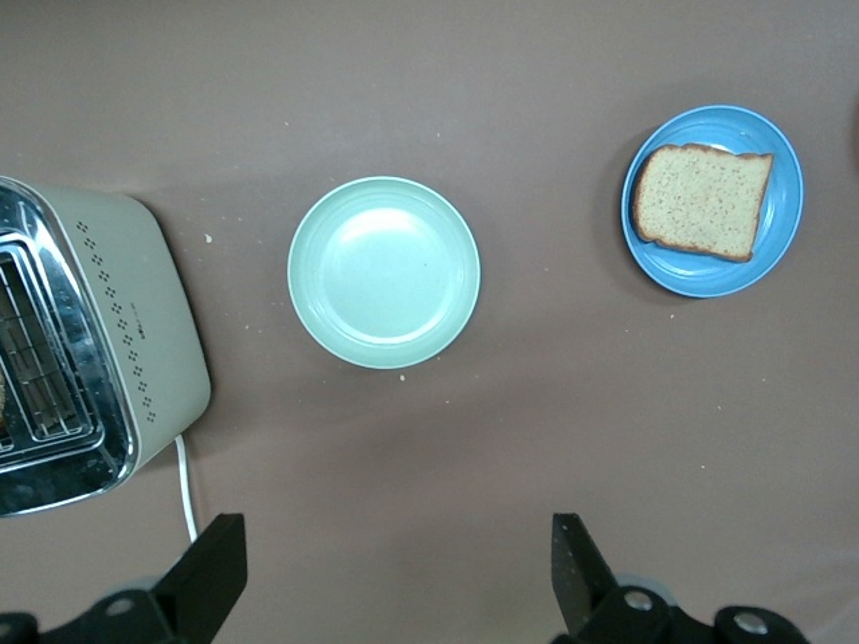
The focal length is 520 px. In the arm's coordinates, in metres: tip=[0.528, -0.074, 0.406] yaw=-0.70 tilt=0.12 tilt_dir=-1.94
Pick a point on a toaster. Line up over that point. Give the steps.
Toaster: pixel (94, 349)
Spot straight below the gripper: (409, 310)
Offset right in the picture ≈ -0.232 m
Offset up in the picture ≈ 0.006 m (measured parallel to the ground, though from here the point appears below the landing spot)
Picture right, in the arm's axes = (cos(yaw), sin(yaw)) = (cos(-0.70), sin(-0.70)) = (0.765, -0.644)
Picture up, in the arm's axes = (-sin(yaw), cos(yaw)) = (0.644, 0.765)
Move = offset right × picture right + offset up × picture up = -0.232 × (0.765, -0.644) + 0.006 × (0.644, 0.765) = (-0.174, 0.154) m
New position = tip + move = (0.528, -0.074) + (-0.174, 0.154) = (0.354, 0.080) m
Length of the move = √((-0.174)² + 0.154²) = 0.232 m
Already lined up (within 0.02 m)? 0.232 ≥ 0.02, so no
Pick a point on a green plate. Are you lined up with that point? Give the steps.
Green plate: pixel (385, 273)
Spot straight below the gripper: (409, 310)
Offset right in the picture ≈ -0.024 m
Offset up in the picture ≈ 0.041 m
Picture right, in the arm's axes = (cos(yaw), sin(yaw)) = (cos(-0.70), sin(-0.70)) = (0.765, -0.644)
Picture up, in the arm's axes = (-sin(yaw), cos(yaw)) = (0.644, 0.765)
Move = offset right × picture right + offset up × picture up = -0.024 × (0.765, -0.644) + 0.041 × (0.644, 0.765) = (0.008, 0.047) m
New position = tip + move = (0.528, -0.074) + (0.008, 0.047) = (0.536, -0.027) m
Length of the move = √(0.008² + 0.047²) = 0.048 m
Lined up (within 0.02 m)? 0.048 ≥ 0.02, so no
